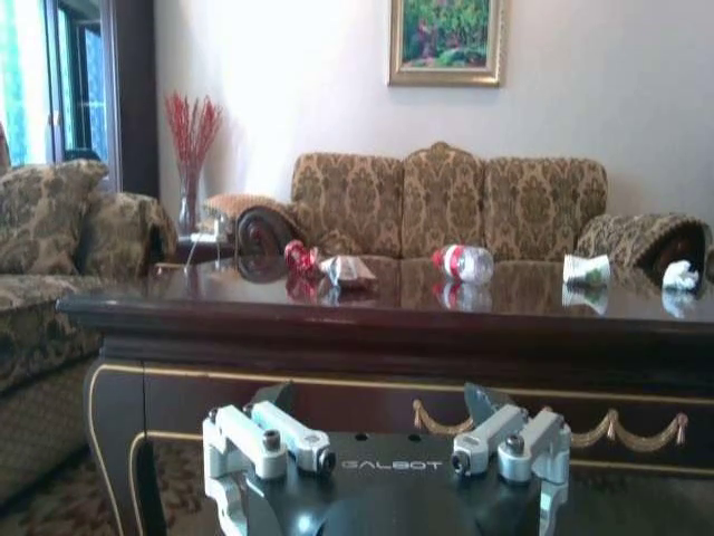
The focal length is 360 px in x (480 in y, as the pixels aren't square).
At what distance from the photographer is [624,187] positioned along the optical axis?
252.1 cm

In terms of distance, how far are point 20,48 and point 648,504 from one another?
12.479 feet

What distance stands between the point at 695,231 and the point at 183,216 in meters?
2.937

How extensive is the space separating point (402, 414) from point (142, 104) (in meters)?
2.804

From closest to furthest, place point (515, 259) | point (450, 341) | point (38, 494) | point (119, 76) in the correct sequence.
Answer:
point (450, 341) → point (38, 494) → point (515, 259) → point (119, 76)

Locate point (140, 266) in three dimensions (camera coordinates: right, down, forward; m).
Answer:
(-0.820, -0.011, 1.337)

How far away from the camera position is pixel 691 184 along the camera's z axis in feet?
8.149

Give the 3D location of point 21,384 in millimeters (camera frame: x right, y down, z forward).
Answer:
(-886, 225, 943)

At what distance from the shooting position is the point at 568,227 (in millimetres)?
2226

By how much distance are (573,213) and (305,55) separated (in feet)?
6.575

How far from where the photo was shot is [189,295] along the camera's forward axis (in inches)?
25.40

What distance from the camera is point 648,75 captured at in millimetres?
2464

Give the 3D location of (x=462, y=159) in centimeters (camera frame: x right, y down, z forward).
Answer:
(66.3, -54.7, 237.7)

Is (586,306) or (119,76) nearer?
(586,306)

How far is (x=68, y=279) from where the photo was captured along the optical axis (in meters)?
1.152

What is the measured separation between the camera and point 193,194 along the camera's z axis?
260.7 centimetres

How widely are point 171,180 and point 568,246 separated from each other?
2843 millimetres

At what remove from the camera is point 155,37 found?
2730mm

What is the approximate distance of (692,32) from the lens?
95.51 inches

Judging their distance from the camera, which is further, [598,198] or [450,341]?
[598,198]

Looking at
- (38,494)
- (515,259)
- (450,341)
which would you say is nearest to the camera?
(450,341)

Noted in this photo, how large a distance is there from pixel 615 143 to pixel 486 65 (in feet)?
3.215

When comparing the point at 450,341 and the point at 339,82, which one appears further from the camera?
the point at 339,82
